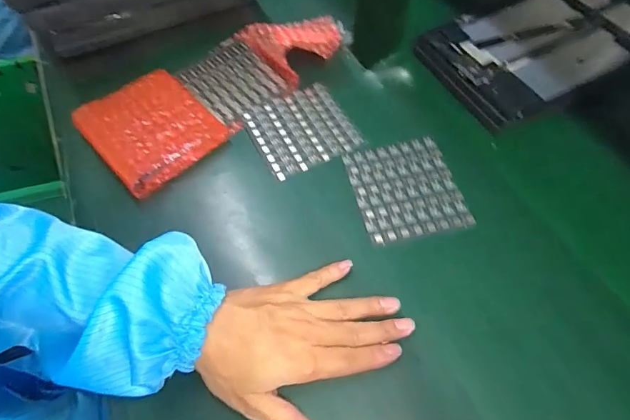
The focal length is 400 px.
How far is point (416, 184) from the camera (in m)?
0.380
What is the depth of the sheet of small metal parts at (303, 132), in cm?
43.0
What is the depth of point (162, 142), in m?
0.411
